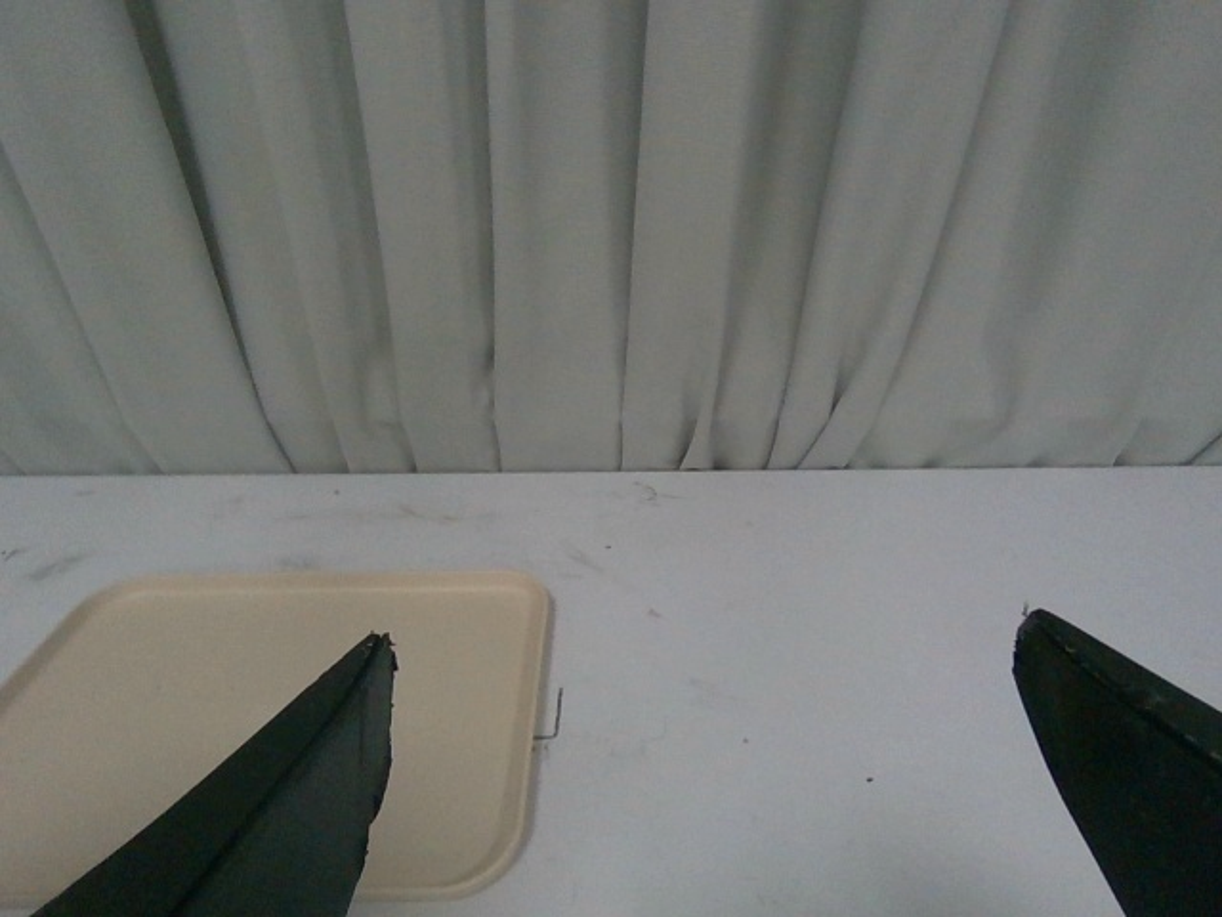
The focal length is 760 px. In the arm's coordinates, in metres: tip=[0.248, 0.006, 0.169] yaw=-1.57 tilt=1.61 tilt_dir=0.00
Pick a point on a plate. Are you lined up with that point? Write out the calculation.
Plate: pixel (230, 671)
Where the gripper would land if it went straight down: below the picture
Error right in the picture ~ -0.239 m
Error up in the picture ~ 0.262 m
Picture right, in the arm's axes = (cos(yaw), sin(yaw)) = (cos(-1.57), sin(-1.57)) = (0.001, -1.000)
Picture up, in the arm's axes = (-sin(yaw), cos(yaw)) = (1.000, 0.001)
Move = error right * picture right + error up * picture up = -0.239 * (0.001, -1.000) + 0.262 * (1.000, 0.001) = (0.262, 0.239) m
New position = tip + move = (0.248, 0.006) + (0.262, 0.239) = (0.510, 0.245) m
Length of the move = sqrt(0.262**2 + 0.239**2) = 0.355 m
Lined up (within 0.02 m)? 0.355 >= 0.02, so no
